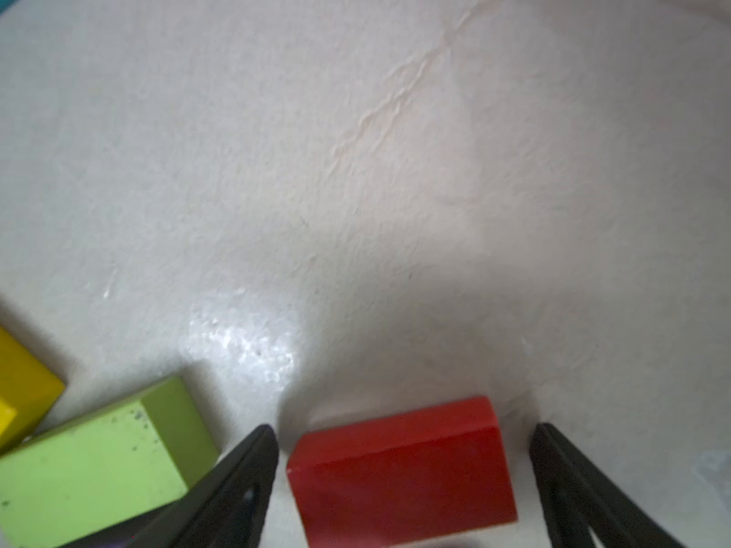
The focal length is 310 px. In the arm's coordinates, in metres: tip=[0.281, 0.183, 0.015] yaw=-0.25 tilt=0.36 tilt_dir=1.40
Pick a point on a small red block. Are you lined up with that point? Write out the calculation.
Small red block: pixel (404, 478)
Going straight down, the gripper lands at: (406, 447)
Error right in the image: about 0.000 m
Error up in the image: about -0.002 m
Image right, in the arm's axes = (cos(yaw), sin(yaw)) = (cos(-0.25), sin(-0.25)) = (0.969, -0.247)
Image up, in the arm's axes = (-sin(yaw), cos(yaw)) = (0.247, 0.969)
Move = error right * image right + error up * image up = 0.000 * (0.969, -0.247) + (-0.002) * (0.247, 0.969) = (0.000, -0.002) m
Target = tip + move = (0.281, 0.183) + (0.000, -0.002) = (0.281, 0.181) m
Length of the move = sqrt(0.000^2 + (-0.002)^2) = 0.002 m
Lined up (within 0.02 m)? 0.002 < 0.02, so yes
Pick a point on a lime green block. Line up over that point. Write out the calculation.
Lime green block: pixel (127, 457)
Going straight down, the gripper lands at: (406, 447)
Error right in the image: about -0.080 m
Error up in the image: about 0.001 m
Image right, in the arm's axes = (cos(yaw), sin(yaw)) = (cos(-0.25), sin(-0.25)) = (0.969, -0.247)
Image up, in the arm's axes = (-sin(yaw), cos(yaw)) = (0.247, 0.969)
Move = error right * image right + error up * image up = -0.080 * (0.969, -0.247) + 0.001 * (0.247, 0.969) = (-0.077, 0.021) m
Target = tip + move = (0.281, 0.183) + (-0.077, 0.021) = (0.204, 0.204) m
Length of the move = sqrt((-0.077)^2 + 0.021^2) = 0.080 m
Lined up before moving (within 0.02 m)? 0.080 >= 0.02, so no
